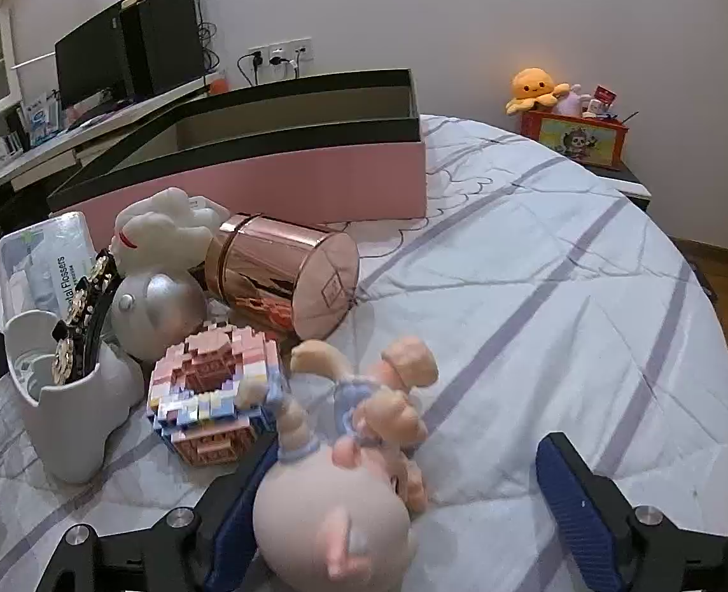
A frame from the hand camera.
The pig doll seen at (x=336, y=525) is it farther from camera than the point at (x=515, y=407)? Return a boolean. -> False
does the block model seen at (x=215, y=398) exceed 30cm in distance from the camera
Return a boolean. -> False
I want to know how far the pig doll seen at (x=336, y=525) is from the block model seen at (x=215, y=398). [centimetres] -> 6.5cm or so.
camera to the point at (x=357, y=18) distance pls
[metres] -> It's about 1.103m away.
